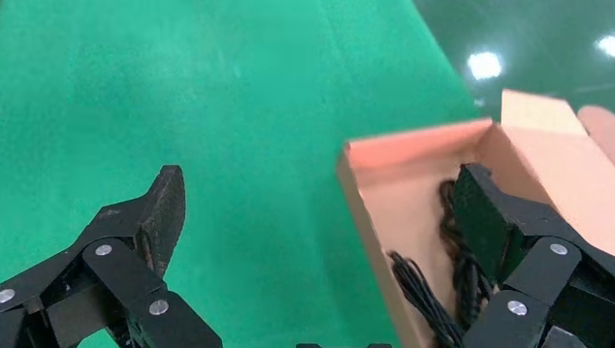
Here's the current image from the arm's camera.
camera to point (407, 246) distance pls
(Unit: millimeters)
Estimated at 403 millimeters.

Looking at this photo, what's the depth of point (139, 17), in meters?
I'd estimate 0.543 meters.

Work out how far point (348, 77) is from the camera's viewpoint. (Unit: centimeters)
The depth is 53.9 centimeters.

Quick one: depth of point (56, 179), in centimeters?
39.9 centimeters.

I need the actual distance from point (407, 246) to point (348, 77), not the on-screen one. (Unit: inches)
They're about 9.4 inches apart.

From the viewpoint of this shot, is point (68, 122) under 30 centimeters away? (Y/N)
N.

